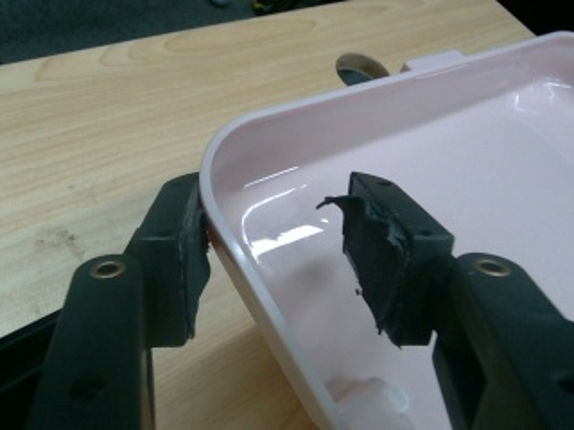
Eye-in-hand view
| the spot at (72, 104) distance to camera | 22.6 cm |
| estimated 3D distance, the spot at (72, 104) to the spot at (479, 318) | 24.3 cm |
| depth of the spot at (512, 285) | 7.2 cm |
